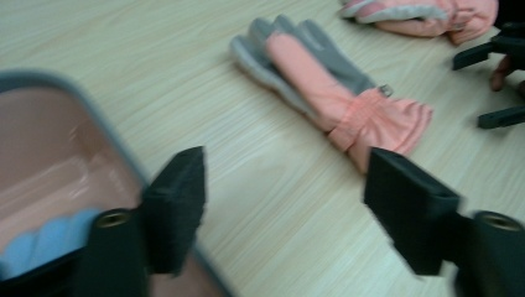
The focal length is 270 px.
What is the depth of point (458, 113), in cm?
32.5
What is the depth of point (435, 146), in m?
0.29
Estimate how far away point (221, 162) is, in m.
0.24
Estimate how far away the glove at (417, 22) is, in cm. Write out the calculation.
True span: about 18.2 cm
Opposite edges: (362, 22), (493, 22)
Apparent span = 493 - 362 = 131 px
Depth = focal length * true span / apparent span = 270 * 18.2 / 131 = 37.5 cm
